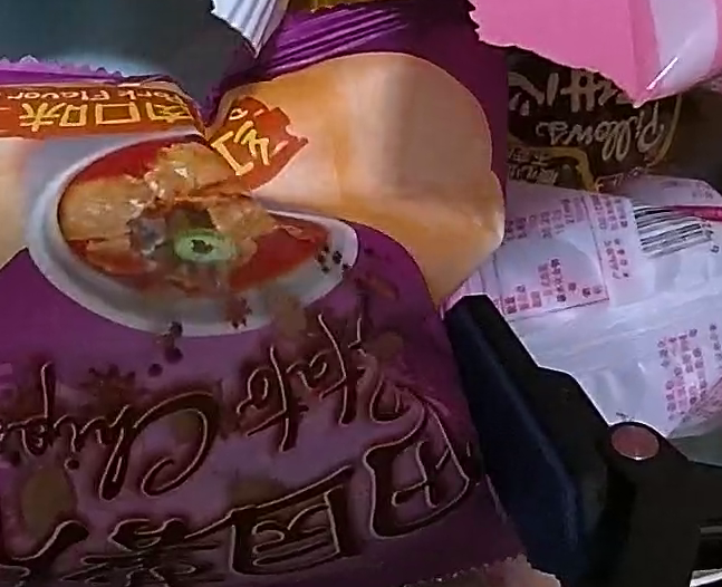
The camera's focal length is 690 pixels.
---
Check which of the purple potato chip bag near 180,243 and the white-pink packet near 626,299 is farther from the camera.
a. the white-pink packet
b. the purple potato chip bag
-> a
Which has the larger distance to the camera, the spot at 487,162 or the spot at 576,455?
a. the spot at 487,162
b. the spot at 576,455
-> a
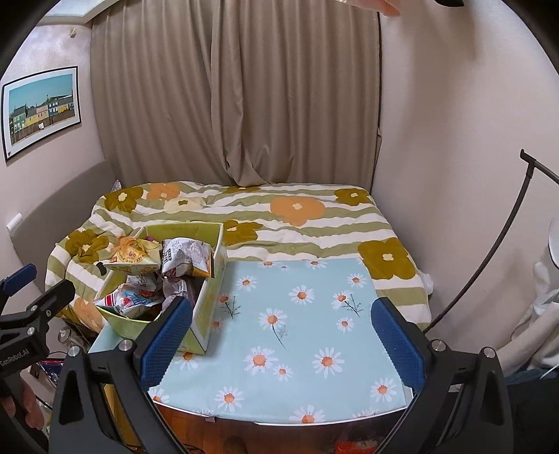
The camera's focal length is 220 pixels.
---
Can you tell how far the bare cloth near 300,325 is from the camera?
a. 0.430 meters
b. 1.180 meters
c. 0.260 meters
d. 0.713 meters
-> a
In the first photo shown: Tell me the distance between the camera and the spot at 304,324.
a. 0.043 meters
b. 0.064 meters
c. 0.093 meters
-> c
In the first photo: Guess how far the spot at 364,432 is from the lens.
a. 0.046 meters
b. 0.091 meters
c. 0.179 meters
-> b
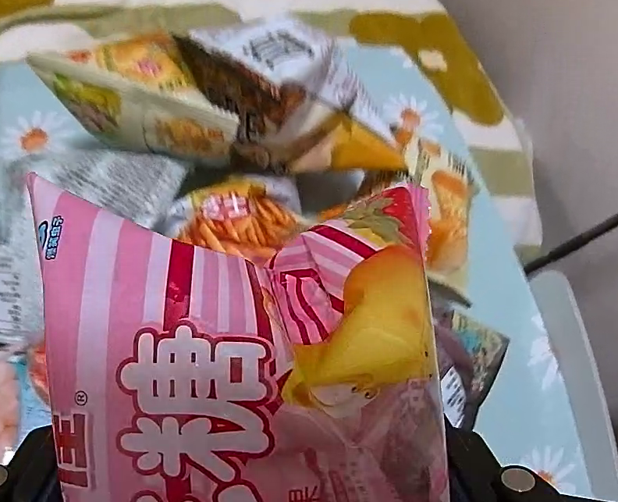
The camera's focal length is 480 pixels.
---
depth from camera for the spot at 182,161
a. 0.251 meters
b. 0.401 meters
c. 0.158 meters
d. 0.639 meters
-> a
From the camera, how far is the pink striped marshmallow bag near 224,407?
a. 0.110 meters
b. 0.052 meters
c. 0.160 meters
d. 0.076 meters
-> d
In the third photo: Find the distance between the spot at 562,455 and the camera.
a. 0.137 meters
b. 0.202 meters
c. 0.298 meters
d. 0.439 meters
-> c
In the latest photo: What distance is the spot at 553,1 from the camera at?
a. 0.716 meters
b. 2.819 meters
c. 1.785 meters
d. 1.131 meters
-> a
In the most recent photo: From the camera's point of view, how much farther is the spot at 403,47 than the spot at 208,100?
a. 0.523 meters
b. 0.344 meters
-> a
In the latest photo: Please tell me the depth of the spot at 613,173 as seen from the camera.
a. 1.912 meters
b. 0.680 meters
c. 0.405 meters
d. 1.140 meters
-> b
